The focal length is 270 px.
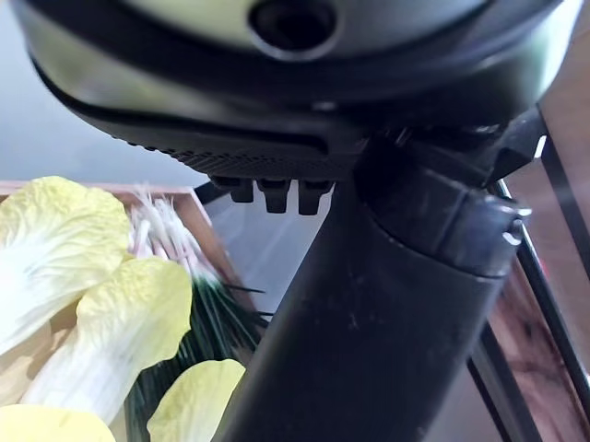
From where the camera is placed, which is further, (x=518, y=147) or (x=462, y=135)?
(x=518, y=147)

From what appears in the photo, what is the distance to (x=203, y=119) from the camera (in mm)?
49

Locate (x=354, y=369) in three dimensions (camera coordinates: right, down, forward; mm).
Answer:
(8, 24, 49)

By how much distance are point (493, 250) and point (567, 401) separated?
1.488 feet

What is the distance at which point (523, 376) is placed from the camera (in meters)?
0.34

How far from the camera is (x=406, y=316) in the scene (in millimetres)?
48

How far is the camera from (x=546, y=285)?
0.30m

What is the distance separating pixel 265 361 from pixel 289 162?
0.05 metres

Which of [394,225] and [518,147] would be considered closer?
[394,225]

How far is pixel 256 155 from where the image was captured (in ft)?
0.22

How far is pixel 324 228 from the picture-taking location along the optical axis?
6.0cm

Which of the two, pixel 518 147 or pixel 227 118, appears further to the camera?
pixel 518 147

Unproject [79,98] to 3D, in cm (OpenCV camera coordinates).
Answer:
(-4.0, -2.4, 4.8)

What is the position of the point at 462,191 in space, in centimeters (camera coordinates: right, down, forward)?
(2.6, -0.8, 4.7)

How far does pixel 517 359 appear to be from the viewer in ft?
1.09

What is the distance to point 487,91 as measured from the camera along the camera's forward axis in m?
0.04

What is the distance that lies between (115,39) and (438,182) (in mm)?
53

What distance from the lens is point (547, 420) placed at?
0.34 m

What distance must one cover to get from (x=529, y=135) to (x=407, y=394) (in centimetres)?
7.2

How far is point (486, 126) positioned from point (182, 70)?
0.178 ft

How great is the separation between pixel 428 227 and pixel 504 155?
0.04 m
